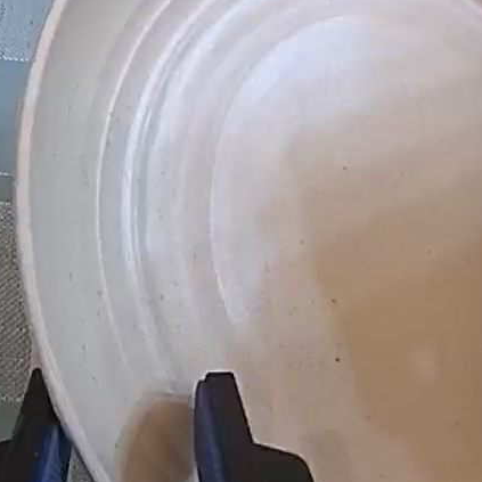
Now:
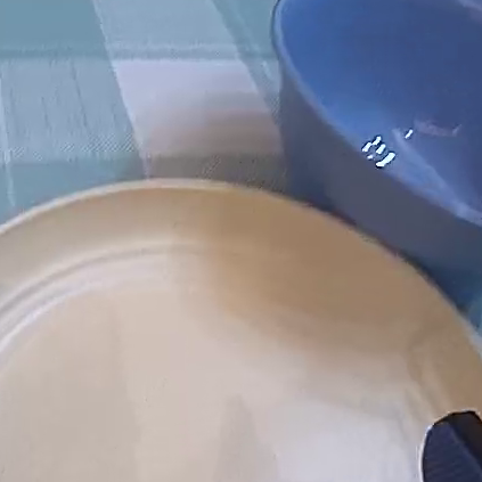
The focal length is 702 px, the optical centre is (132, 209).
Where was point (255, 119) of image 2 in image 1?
out of view
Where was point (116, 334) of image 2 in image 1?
out of view
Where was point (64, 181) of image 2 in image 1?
hidden
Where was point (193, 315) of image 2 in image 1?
out of view
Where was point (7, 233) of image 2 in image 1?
out of view
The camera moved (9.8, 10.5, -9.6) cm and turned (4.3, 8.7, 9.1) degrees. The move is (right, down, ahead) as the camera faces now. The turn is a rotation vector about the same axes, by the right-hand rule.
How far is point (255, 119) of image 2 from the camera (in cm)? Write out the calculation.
Match in image 1: out of view, so can't triangulate
Estimated depth ≈ 38.4 cm
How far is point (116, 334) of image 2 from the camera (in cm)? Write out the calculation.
Match in image 1: out of view, so can't triangulate
Estimated depth ≈ 25.7 cm
